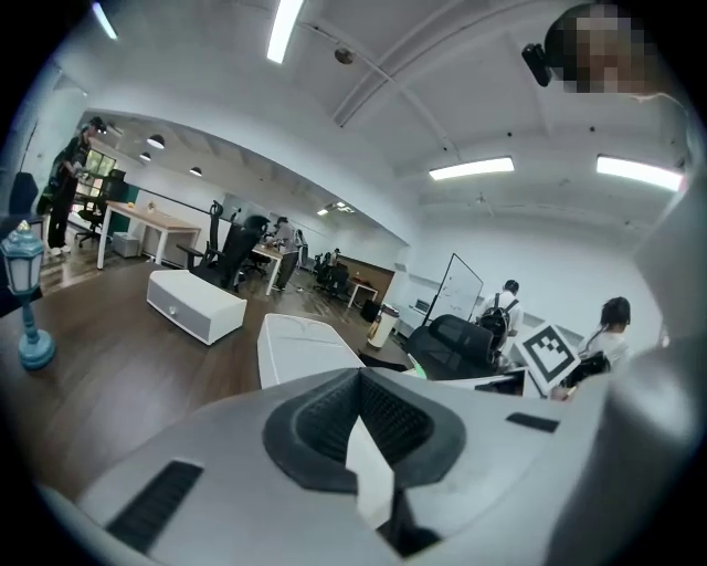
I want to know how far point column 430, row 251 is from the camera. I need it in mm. 3421 mm.
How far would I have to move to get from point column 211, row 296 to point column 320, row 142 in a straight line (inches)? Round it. 127 in.
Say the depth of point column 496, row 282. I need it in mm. 2177 mm.
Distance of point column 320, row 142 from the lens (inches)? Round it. 93 in.
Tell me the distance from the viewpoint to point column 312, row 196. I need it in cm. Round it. 458 cm.
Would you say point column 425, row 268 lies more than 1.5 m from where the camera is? Yes.
